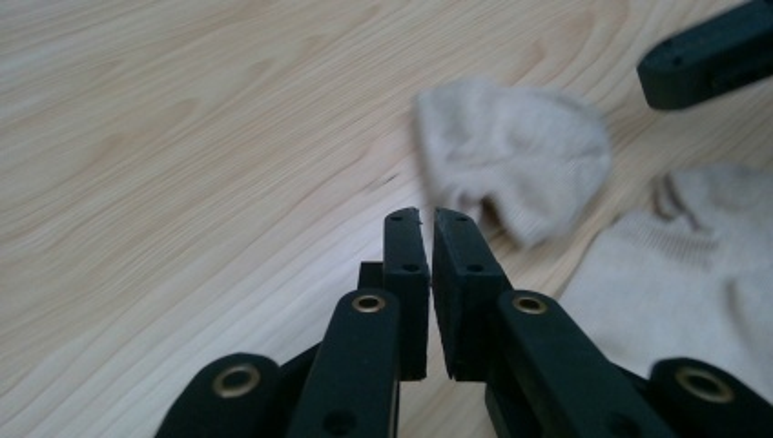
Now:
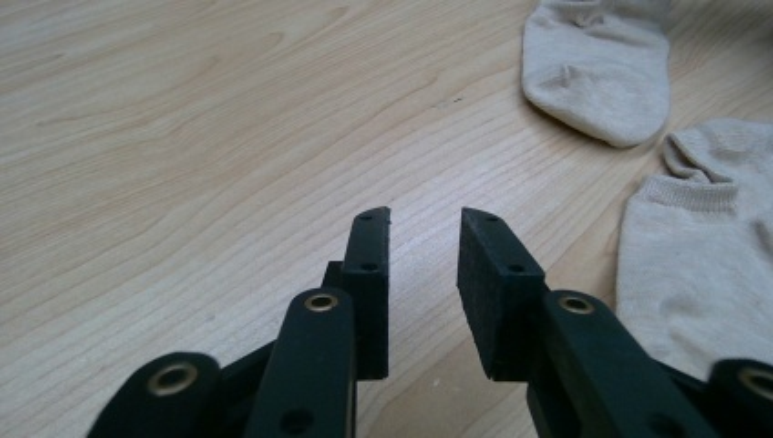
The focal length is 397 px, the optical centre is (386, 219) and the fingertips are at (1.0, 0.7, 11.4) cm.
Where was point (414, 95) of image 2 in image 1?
[341, 176]
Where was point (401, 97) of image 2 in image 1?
[327, 179]
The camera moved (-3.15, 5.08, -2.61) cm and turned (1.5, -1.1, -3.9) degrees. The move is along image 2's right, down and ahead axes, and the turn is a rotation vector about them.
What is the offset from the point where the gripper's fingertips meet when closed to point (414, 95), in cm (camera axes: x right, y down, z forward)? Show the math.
Same point in image 1: (341, 176)
Lens distortion: small
Corrected for the turn = (341, 176) rotated by (-1.5, 1.1, 3.9) degrees = (351, 184)
Shift in y = 184 - 95 = 89 px
Pixels from centre = 184 - 219 = -35 px
Depth = (focal length * move down - pixels from centre * move ahead) / shift = (397 * 5.08 - (-35) * (-2.61)) / 89 = (2016.76 - 91.35) / 89 = 1925.41 / 89 = 21.6 cm
Right of the camera = (x - centre x) * depth / focal length = (414 - 386) * 21.6 / 397 = 1.5 cm
Down from the camera = (y - centre y) * depth / focal length = (95 - 219) * 21.6 / 397 = -6.7 cm
Offset = (right, down, depth) - fingertips = (1.5, -6.7, 21.6) - (1.0, 0.7, 11.4) = (0.5, -7.4, 10.2) cm
Between the fingers? no
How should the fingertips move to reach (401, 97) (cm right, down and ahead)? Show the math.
Same point in image 1: (327, 179)
Lens distortion: small
Corrected for the turn = (327, 179) rotated by (-1.5, 1.1, 3.9) degrees = (337, 186)
Shift in y = 186 - 97 = 89 px
Pixels from centre = 186 - 219 = -33 px
Depth = (focal length * move down - pixels from centre * move ahead) / shift = (397 * 5.08 - (-33) * (-2.61)) / 89 = (2016.76 - 86.13) / 89 = 1930.63 / 89 = 21.7 cm
Right of the camera = (x - centre x) * depth / focal length = (401 - 386) * 21.7 / 397 = 0.8 cm
Down from the camera = (y - centre y) * depth / focal length = (97 - 219) * 21.7 / 397 = -6.7 cm
Offset = (right, down, depth) - fingertips = (0.8, -6.7, 21.7) - (1.0, 0.7, 11.4) = (-0.2, -7.4, 10.3) cm
Between the fingers? no
